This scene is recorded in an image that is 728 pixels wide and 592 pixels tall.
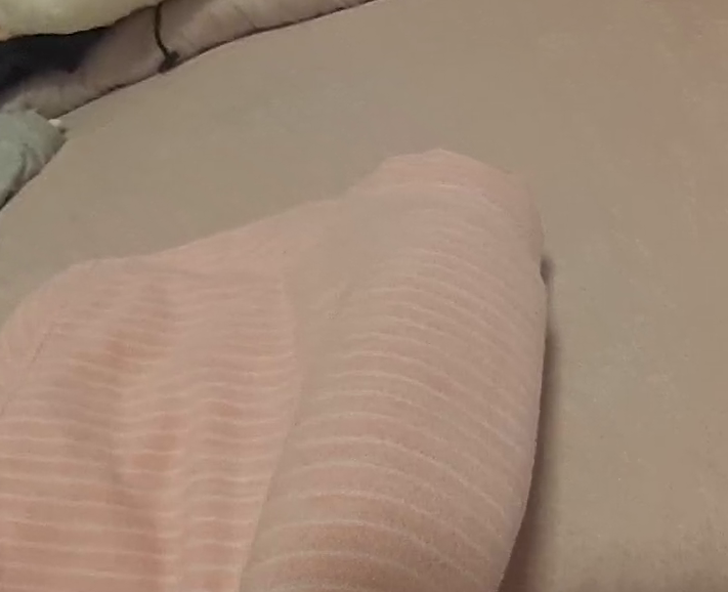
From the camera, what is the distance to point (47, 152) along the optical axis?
438mm

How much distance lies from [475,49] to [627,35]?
0.076 metres

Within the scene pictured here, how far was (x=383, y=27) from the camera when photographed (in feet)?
1.200

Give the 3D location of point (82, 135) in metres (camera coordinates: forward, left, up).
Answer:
(0.444, 0.210, 0.133)

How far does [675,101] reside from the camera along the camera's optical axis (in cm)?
22.3

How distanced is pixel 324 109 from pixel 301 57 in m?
0.089

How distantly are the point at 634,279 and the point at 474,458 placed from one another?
0.081 meters

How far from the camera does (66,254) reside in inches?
12.17

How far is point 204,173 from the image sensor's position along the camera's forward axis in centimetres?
30.6

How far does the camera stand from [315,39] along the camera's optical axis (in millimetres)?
390

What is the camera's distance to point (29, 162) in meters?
0.428

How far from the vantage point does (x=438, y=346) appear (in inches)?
4.90

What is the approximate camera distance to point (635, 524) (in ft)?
0.377

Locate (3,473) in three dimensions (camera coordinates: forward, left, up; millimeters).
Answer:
(142, 95, -42)

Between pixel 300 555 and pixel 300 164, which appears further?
pixel 300 164

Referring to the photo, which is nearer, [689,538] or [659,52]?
[689,538]

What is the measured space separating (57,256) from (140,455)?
0.205 meters

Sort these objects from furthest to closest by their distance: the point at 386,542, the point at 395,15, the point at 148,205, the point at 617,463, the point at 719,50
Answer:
the point at 395,15, the point at 148,205, the point at 719,50, the point at 617,463, the point at 386,542

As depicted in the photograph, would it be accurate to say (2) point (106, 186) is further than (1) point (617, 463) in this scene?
Yes

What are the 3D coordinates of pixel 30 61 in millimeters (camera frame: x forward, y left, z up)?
(480, 284, 225)

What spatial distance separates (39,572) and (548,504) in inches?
4.74

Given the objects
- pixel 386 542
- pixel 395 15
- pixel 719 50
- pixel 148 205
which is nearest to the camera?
pixel 386 542
